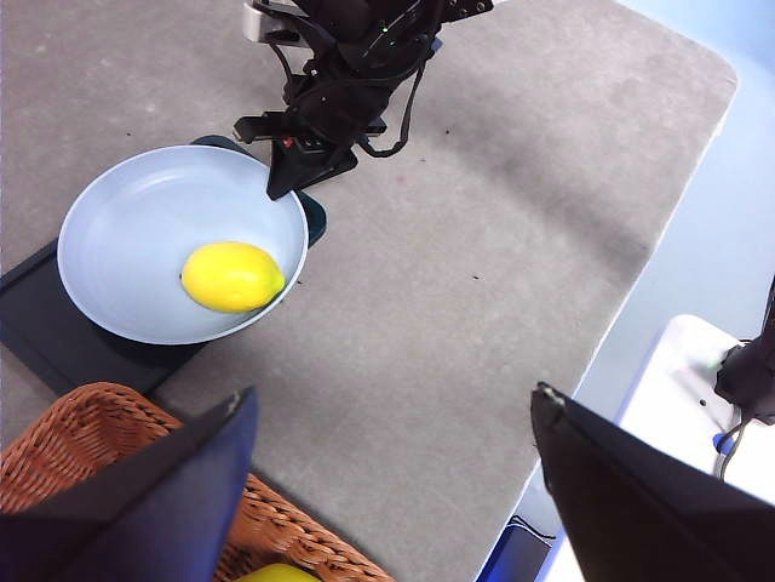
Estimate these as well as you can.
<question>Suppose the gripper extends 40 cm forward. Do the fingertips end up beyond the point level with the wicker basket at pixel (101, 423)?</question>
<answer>yes</answer>
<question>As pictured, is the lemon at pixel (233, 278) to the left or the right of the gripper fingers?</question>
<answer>left</answer>
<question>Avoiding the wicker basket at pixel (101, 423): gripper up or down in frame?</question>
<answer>up</answer>
